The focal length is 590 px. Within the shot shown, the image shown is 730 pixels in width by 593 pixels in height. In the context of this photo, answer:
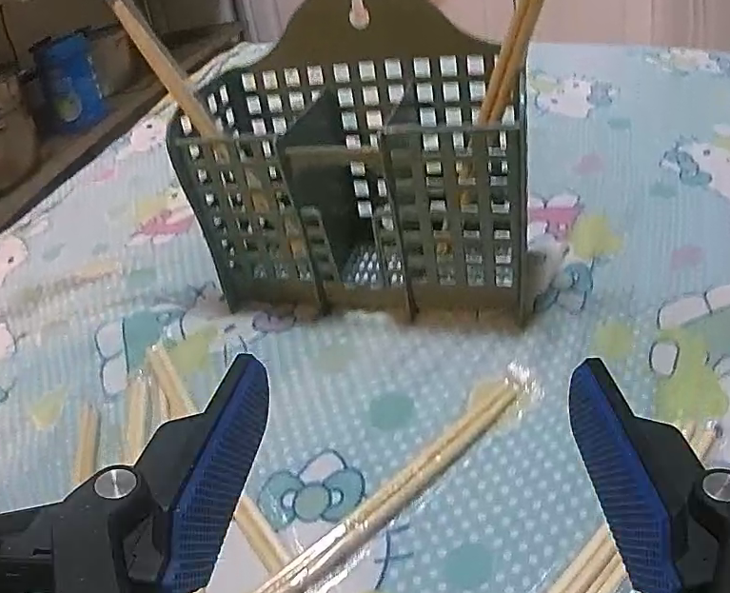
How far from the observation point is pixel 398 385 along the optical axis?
271mm

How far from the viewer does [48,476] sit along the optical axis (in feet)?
0.843

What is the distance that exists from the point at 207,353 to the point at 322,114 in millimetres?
142

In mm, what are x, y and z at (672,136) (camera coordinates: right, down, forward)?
(241, -121, 401)

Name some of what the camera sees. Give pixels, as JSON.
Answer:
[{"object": "green holder", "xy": [358, 208]}]

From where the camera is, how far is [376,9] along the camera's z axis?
27.7cm

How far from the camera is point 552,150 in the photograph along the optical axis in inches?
16.30

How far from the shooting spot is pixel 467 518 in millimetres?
214

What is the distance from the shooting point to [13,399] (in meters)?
0.303

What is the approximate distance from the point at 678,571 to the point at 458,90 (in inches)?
10.90

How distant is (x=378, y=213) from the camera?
27.4 centimetres

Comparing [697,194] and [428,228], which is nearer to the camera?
[428,228]

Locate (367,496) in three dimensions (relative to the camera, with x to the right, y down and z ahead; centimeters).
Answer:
(0.0, 8.2, 22.9)

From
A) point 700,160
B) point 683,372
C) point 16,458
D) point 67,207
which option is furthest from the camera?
point 67,207

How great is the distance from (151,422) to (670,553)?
0.259 metres

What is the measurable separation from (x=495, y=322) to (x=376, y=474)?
0.103 metres

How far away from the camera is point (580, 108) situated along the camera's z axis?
18.04 inches
